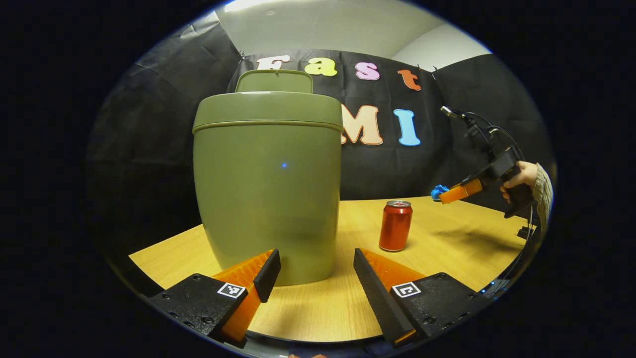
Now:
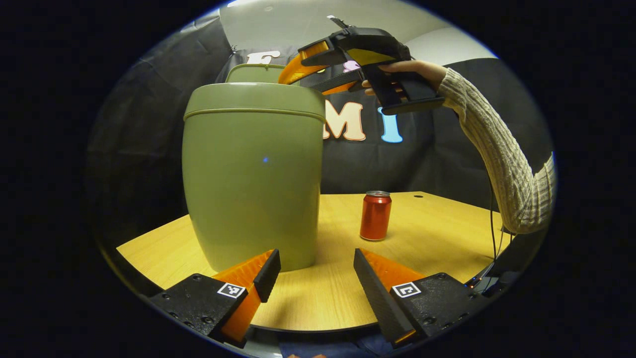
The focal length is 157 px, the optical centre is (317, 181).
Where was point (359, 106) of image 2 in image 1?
[375, 109]
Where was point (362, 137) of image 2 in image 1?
[380, 141]
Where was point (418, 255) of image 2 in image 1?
[436, 265]
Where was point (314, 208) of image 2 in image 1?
[333, 218]
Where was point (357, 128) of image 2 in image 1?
[374, 131]
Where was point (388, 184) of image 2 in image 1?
[408, 188]
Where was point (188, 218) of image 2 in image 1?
[201, 227]
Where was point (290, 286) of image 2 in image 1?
[305, 298]
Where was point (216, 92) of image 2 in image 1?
[225, 104]
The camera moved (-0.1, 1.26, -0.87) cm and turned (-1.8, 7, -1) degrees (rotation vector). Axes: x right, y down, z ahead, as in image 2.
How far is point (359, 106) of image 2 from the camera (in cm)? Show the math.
Match in image 1: (375, 109)
Lens distortion: too large to triangulate
Depth ≈ 84.2 cm
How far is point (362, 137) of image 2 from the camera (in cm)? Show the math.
Match in image 1: (380, 141)
Lens distortion: too large to triangulate
Depth ≈ 85.8 cm
